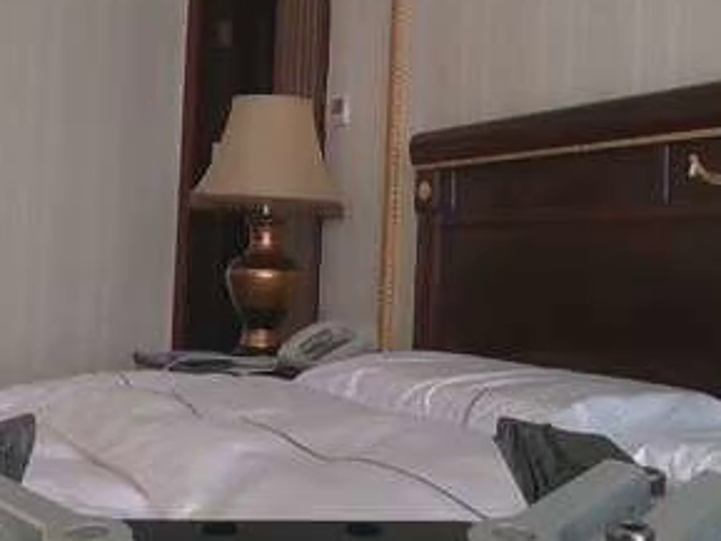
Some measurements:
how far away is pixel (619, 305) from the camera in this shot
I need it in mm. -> I'd say 1893 millimetres.
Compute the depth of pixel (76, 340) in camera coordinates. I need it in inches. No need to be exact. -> I'd say 149 inches.
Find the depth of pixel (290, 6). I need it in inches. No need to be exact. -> The depth is 124 inches.
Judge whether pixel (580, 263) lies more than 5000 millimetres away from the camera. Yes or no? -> No
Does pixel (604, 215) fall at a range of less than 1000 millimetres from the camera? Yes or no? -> No
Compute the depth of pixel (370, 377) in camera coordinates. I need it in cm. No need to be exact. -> 191 centimetres from the camera.
